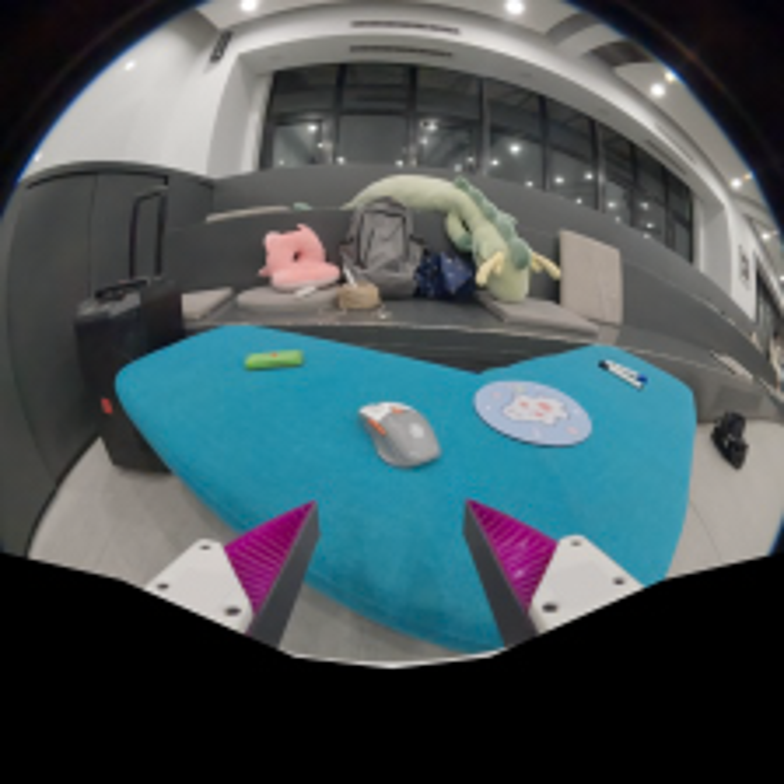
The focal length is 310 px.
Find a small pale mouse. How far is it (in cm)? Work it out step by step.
Location: (400, 435)
Opposite edges: (374, 446), (424, 421)
Apparent size = sqrt((424 - 374)^2 + (446 - 421)^2) = 56 px
Actual size ≈ 6.5 cm
Depth = focal length * actual size / apparent size = 310 * 6.5 / 56 = 36.0 cm
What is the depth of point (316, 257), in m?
1.235
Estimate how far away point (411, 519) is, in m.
0.265
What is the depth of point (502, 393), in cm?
49.3
